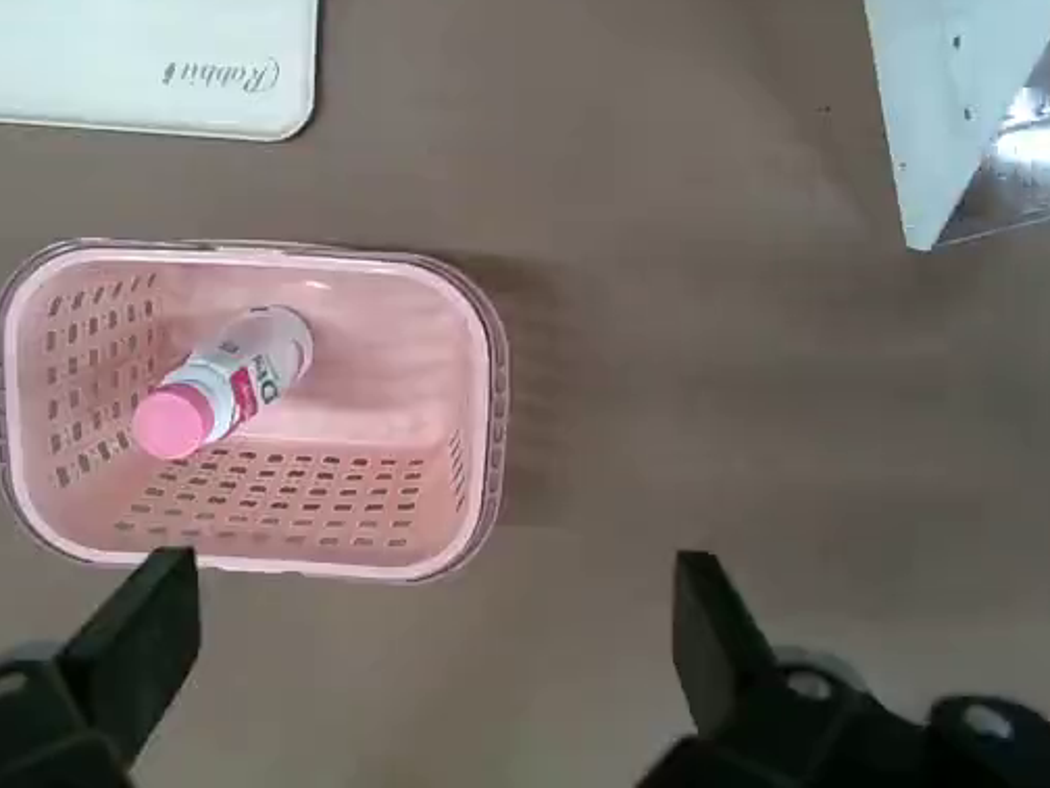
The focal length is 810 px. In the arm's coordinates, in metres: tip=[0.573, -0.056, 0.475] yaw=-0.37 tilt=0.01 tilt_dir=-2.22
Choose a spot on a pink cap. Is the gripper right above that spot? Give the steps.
Pink cap: at (173, 417)
Going straight down, the gripper lands at: (481, 313)
Offset right in the picture ≈ -0.166 m
Offset up in the picture ≈ -0.051 m
Picture right, in the arm's axes = (cos(yaw), sin(yaw)) = (cos(-0.37), sin(-0.37)) = (0.932, -0.362)
Picture up, in the arm's axes = (-sin(yaw), cos(yaw)) = (0.362, 0.932)
Move = offset right · picture right + offset up · picture up = -0.166 · (0.932, -0.362) + (-0.051) · (0.362, 0.932) = (-0.173, 0.013) m
New position = tip + move = (0.573, -0.056) + (-0.173, 0.013) = (0.400, -0.043) m
Length of the move = √((-0.173)² + 0.013²) = 0.173 m
Lined up (within 0.02 m)? 0.173 ≥ 0.02, so no
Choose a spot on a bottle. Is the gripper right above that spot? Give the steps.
Bottle: at (234, 376)
Going straight down, the gripper lands at: (481, 313)
Offset right in the picture ≈ -0.148 m
Offset up in the picture ≈ -0.040 m
Picture right, in the arm's axes = (cos(yaw), sin(yaw)) = (cos(-0.37), sin(-0.37)) = (0.932, -0.362)
Picture up, in the arm's axes = (-sin(yaw), cos(yaw)) = (0.362, 0.932)
Move = offset right · picture right + offset up · picture up = -0.148 · (0.932, -0.362) + (-0.040) · (0.362, 0.932) = (-0.152, 0.016) m
New position = tip + move = (0.573, -0.056) + (-0.152, 0.016) = (0.421, -0.040) m
Length of the move = √((-0.152)² + 0.016²) = 0.153 m
Lined up (within 0.02 m)? 0.153 ≥ 0.02, so no
